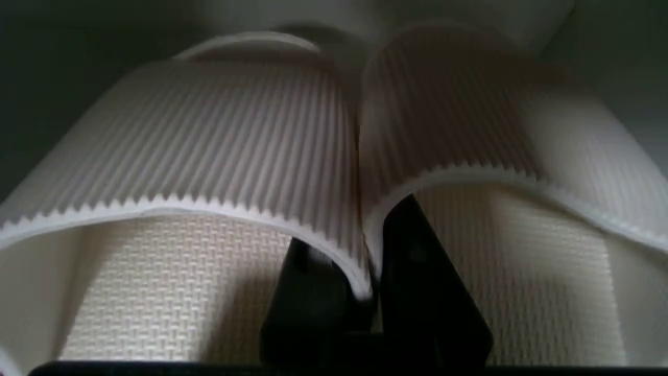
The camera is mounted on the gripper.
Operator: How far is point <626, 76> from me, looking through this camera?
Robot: 159 mm.
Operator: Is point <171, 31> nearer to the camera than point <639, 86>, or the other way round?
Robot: Point <639, 86>.
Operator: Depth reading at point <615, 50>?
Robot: 166 mm.
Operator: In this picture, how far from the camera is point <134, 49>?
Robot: 212 mm.
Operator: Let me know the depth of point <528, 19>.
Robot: 192 mm.
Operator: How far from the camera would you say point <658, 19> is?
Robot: 145 mm.
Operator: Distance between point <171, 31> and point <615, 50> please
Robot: 244 mm.
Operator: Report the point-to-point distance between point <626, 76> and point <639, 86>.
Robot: 10 mm.
